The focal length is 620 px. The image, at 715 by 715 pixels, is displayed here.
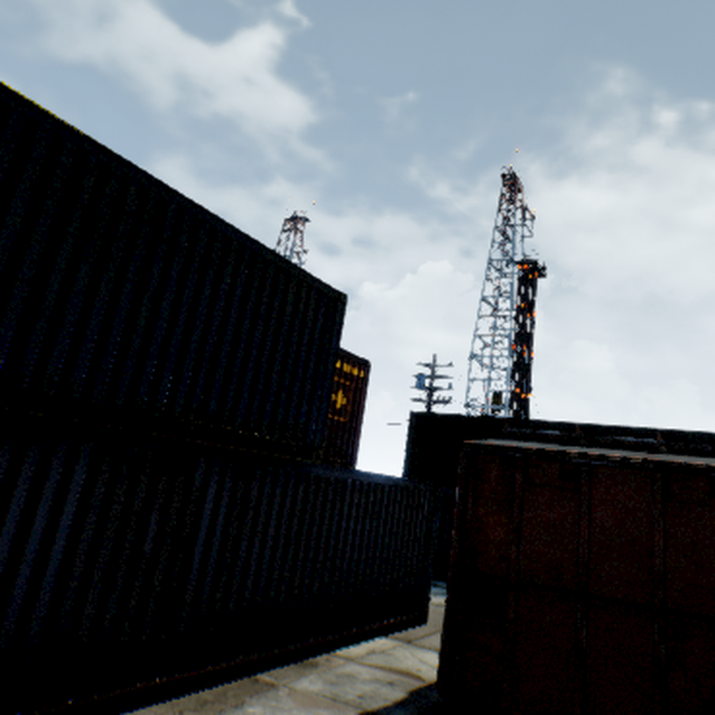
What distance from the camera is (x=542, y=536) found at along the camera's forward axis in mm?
8172

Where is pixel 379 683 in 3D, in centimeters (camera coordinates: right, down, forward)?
(41, 482, 1008)

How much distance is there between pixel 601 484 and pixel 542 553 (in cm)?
117

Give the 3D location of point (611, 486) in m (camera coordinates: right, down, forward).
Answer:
(3.24, 1.59, 7.87)

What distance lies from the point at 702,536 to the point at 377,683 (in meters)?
5.38

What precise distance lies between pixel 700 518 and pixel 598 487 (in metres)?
1.19

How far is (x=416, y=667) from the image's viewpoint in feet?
36.6

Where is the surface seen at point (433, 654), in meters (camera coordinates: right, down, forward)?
(1.50, 5.39, 12.22)

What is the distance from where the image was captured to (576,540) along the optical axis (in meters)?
7.95

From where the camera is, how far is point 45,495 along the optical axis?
6.88m

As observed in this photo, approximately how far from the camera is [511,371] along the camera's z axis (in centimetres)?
5760

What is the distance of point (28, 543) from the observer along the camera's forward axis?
677 cm

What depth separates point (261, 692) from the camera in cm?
905

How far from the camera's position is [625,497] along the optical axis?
7.76 m

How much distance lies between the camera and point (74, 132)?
22.0 feet
